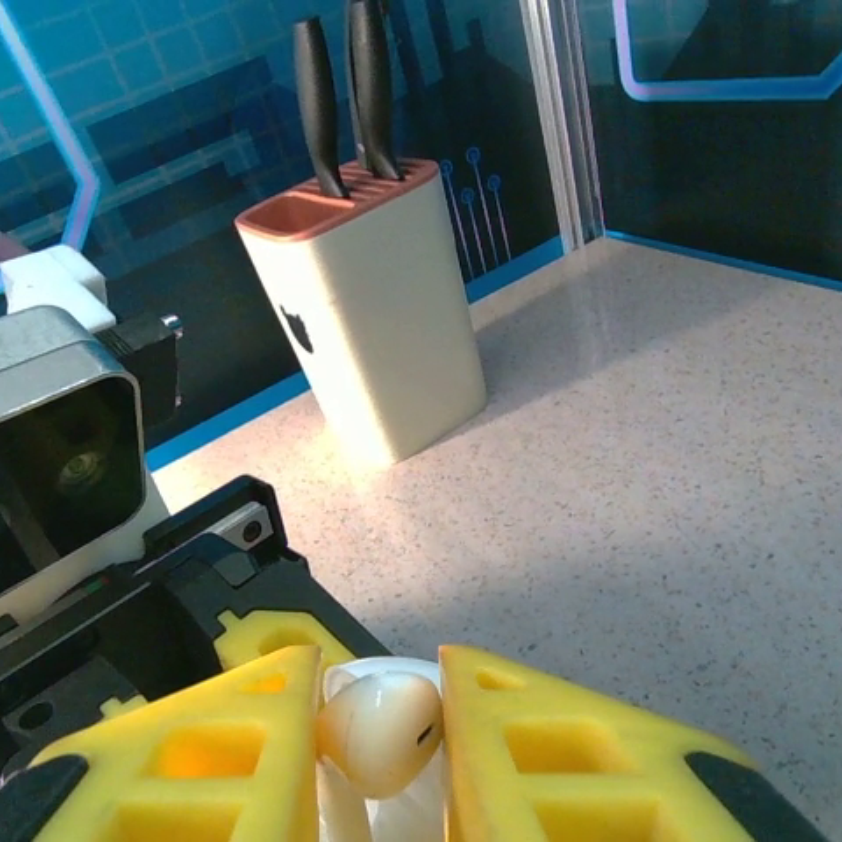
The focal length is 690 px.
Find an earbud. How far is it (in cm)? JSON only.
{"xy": [381, 723], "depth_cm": 8.4}
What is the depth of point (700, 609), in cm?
36.7
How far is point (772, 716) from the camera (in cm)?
31.1
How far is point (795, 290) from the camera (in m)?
0.58
